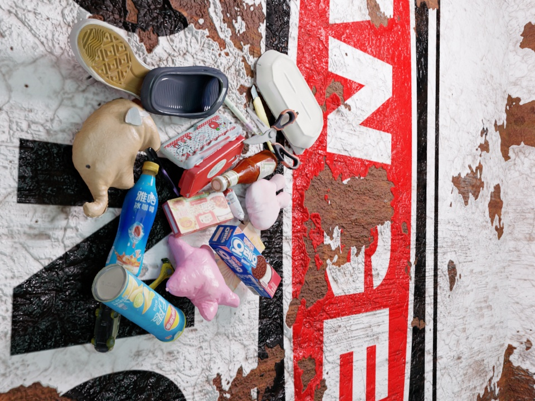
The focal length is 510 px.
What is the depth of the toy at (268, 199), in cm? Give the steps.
Opposite edges: (254, 182), (270, 227)
Real span across the view ≈ 11.6 cm
Span in pixels = sqrt((270 - 254)^2 + (227 - 182)^2) = 48 px
Depth = focal length * real span / span in pixels = 510 * 11.6 / 48 = 123.2 cm
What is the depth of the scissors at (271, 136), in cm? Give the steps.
Opposite edges: (288, 108), (288, 168)
Real span across the view ≈ 13.8 cm
Span in pixels = 168 - 108 = 60 px
Depth = focal length * real span / span in pixels = 510 * 13.8 / 60 = 117.3 cm
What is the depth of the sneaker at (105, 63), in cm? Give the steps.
Opposite edges: (71, 31), (150, 70)
Real span across the view ≈ 15.7 cm
Span in pixels = sqrt((150 - 71)^2 + (70 - 31)^2) = 88 px
Depth = focal length * real span / span in pixels = 510 * 15.7 / 88 = 91.0 cm
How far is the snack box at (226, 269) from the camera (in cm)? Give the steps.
Opposite edges: (260, 230), (225, 281)
Real span across the view ≈ 14.1 cm
Span in pixels = sqrt((260 - 225)^2 + (281 - 230)^2) = 62 px
Depth = focal length * real span / span in pixels = 510 * 14.1 / 62 = 116.0 cm
